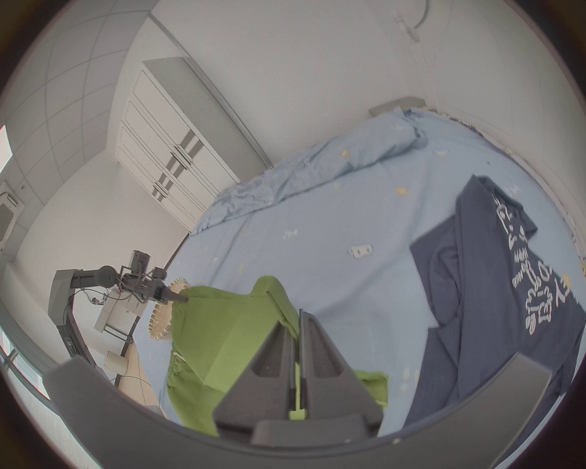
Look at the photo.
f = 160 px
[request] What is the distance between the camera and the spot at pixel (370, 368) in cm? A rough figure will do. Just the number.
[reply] 17
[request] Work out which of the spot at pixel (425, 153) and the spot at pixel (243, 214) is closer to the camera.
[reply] spot at pixel (425, 153)
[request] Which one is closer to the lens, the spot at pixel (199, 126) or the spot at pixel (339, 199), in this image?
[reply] spot at pixel (339, 199)
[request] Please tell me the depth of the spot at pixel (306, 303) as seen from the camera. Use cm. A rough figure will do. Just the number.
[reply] 30
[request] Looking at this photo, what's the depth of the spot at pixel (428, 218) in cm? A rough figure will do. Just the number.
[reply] 26
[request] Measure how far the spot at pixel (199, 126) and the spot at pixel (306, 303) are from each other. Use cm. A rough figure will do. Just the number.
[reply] 150
